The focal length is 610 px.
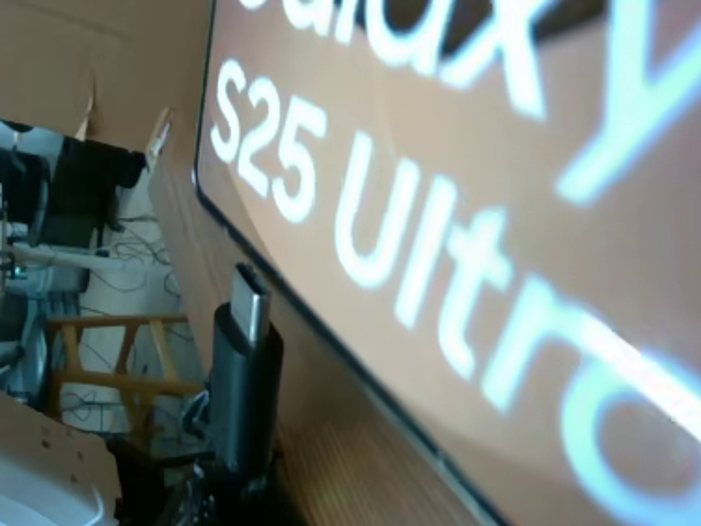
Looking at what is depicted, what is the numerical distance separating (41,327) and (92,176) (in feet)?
5.738

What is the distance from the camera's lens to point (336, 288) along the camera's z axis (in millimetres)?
57

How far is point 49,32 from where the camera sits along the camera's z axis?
2.292 feet

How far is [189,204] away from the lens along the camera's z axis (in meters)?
0.726

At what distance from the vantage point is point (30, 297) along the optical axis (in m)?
3.152

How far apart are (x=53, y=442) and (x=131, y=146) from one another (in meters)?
0.586

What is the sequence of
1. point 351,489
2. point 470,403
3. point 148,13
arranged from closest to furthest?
point 470,403 < point 351,489 < point 148,13

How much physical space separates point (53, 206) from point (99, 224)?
286 millimetres

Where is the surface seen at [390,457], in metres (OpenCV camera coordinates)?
(0.024, 0.124, 0.391)

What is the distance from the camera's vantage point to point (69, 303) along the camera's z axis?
10.834 feet

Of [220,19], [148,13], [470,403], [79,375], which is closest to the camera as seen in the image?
[470,403]

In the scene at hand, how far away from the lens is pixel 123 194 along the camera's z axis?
349.1cm

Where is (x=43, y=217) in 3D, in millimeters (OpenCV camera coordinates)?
(-1755, -266, 3240)

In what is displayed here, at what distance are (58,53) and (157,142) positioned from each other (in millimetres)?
184

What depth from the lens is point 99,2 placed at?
2.330 ft

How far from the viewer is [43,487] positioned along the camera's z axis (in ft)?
1.053

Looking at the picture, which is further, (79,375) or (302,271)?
(79,375)

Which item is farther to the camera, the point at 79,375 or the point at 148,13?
the point at 79,375

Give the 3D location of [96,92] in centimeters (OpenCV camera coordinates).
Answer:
(-33.8, -22.8, 76.5)

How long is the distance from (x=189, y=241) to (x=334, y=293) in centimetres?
67.9

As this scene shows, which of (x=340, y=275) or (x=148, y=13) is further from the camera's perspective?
(x=148, y=13)

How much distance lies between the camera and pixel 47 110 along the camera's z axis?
74.4cm
